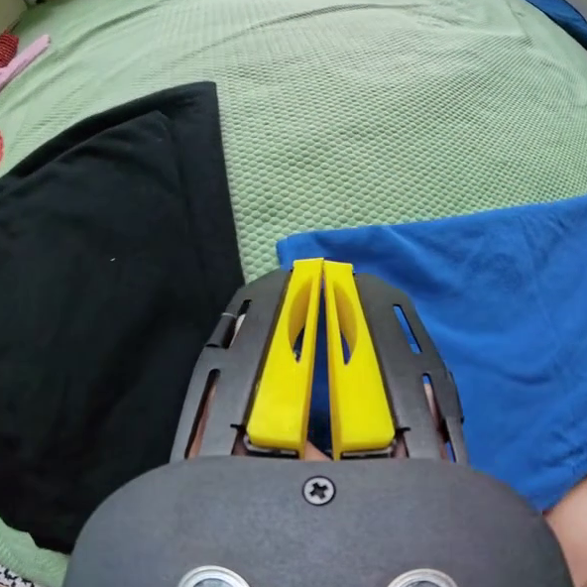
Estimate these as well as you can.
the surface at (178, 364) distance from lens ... 179 mm
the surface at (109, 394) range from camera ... 174 mm
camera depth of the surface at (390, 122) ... 266 mm
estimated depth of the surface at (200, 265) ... 198 mm
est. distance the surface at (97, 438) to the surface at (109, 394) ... 41 mm
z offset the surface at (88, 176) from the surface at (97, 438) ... 39 mm
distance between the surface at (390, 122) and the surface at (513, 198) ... 173 mm
